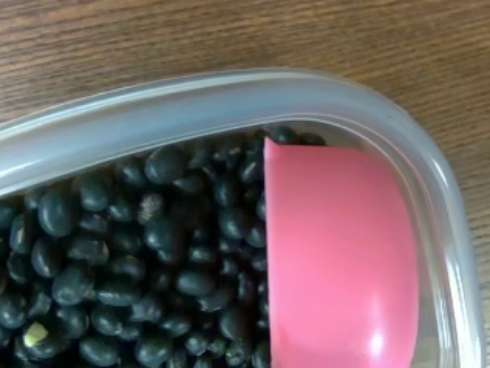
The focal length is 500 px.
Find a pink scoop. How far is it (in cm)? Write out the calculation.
Pixel: (339, 283)
Edges: (269, 280), (418, 276)
Size in pixels = sqrt((418 - 269)^2 + (280 - 276)^2) = 149 px
True size ≈ 3.5 cm
Distance from the camera = focal length * true size / size in pixels = 500 * 3.5 / 149 = 11.7 cm
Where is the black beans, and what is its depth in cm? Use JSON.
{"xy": [61, 337], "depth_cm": 12.6}
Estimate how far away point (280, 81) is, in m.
0.10
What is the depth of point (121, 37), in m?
0.17
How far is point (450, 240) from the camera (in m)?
0.12
